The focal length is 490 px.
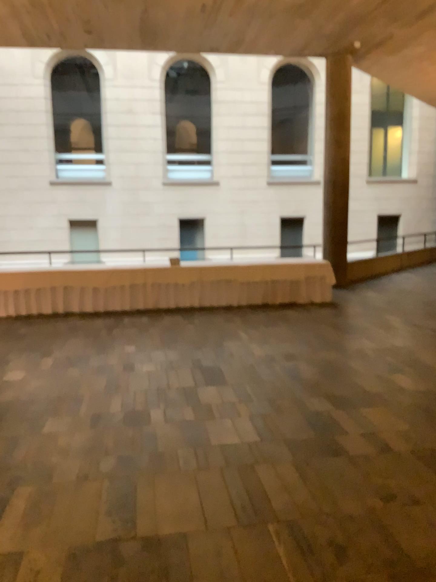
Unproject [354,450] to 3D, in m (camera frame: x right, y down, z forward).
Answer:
(0.90, 1.08, 3.20)

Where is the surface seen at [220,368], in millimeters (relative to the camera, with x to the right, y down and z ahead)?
(32, 850, 4973)

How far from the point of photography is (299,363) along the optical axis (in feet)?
16.4

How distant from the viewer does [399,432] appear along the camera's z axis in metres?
3.44

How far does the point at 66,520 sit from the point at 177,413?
1431 mm

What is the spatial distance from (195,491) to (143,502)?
0.30 m

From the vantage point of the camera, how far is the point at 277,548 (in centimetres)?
232

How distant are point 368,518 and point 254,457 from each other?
0.84m

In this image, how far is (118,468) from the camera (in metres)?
3.05

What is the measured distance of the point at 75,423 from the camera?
3.74 metres

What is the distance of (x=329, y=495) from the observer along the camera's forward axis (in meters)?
2.71

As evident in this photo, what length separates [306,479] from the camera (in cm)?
287

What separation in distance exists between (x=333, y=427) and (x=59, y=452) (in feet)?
6.31

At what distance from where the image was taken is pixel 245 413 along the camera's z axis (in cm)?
384

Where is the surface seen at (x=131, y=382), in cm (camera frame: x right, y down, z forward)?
(-81, 92, 464)

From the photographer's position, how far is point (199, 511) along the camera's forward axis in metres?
2.59
